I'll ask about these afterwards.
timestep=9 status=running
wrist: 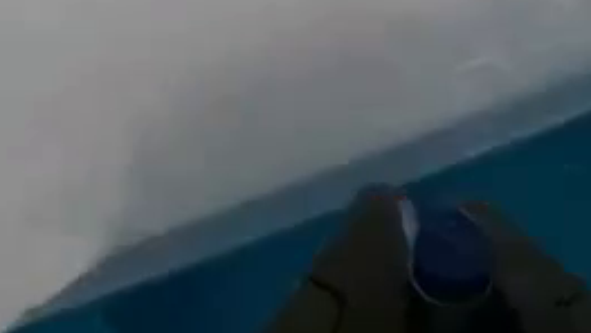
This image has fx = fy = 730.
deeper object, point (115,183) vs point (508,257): point (115,183)
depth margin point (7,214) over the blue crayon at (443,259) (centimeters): 19.5
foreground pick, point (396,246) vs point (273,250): point (396,246)
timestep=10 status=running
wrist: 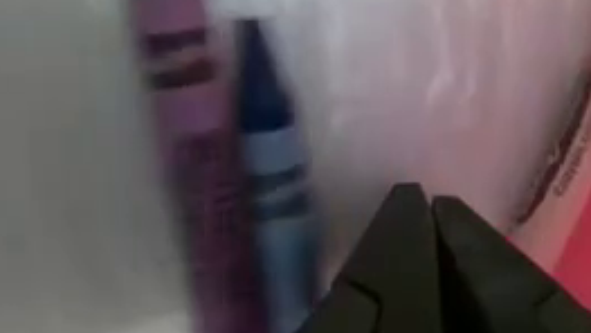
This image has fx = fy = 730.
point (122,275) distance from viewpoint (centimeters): 10.1
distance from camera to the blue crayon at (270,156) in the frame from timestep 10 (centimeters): 10.3
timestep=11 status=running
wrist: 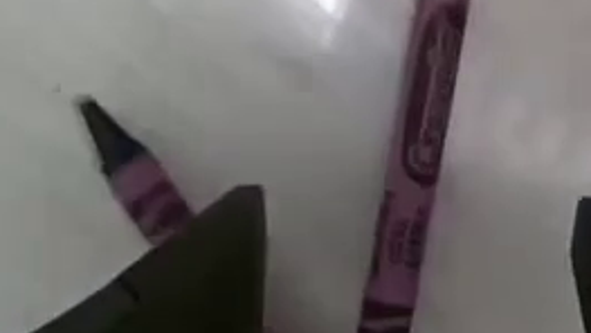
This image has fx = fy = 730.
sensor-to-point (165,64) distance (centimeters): 12.4
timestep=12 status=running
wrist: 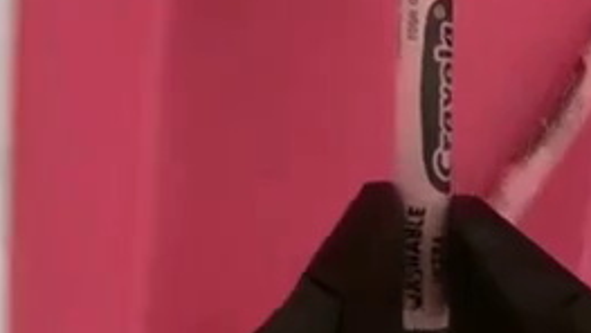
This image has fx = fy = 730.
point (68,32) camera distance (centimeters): 16.8
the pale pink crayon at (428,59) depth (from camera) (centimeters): 9.7
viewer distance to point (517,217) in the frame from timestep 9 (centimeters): 26.0
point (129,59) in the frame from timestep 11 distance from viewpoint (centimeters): 12.4
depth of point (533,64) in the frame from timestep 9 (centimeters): 24.7
